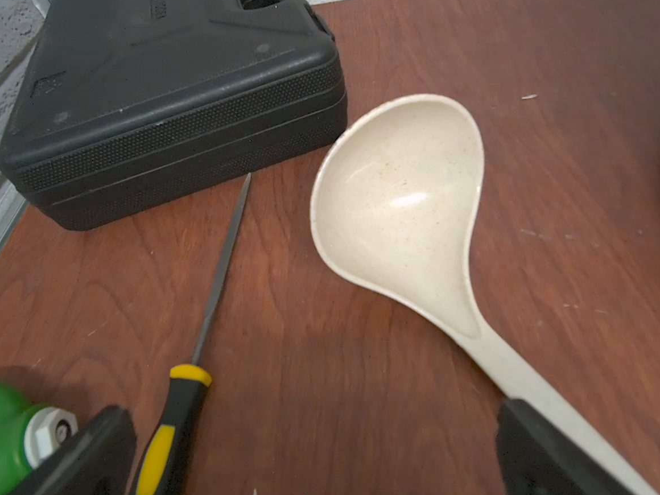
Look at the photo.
> Out of the green tap fitting and the yellow-and-black handle, which is closer to the end effector? Answer in a sentence.
Of the green tap fitting and the yellow-and-black handle, the manipulator's fingertips sit nearer to the yellow-and-black handle.
> alignment move for the black case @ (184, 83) (millimeters)? Answer in a sentence.
The end effector points straight at the black case after shifting 71 mm to the left and 46 mm up.
> Still short of the black case after the jaws advance 100 mm straight ahead? True or false?
True
